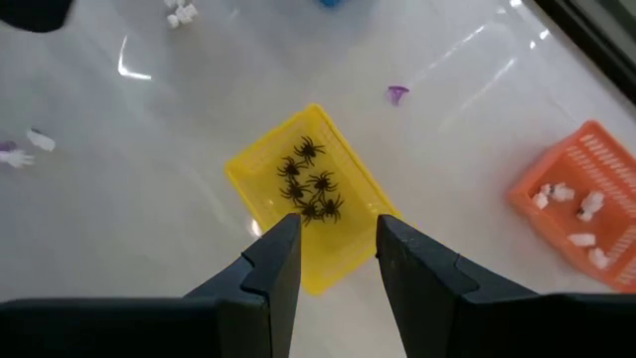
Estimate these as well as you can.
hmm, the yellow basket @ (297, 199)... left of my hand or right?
left
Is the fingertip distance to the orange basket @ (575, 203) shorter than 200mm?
no
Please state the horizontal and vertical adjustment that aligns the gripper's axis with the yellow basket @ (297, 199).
31mm to the left / 93mm down
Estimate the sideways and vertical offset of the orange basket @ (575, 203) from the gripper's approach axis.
290mm to the right / 103mm down
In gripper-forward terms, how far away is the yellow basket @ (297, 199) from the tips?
approximately 230mm
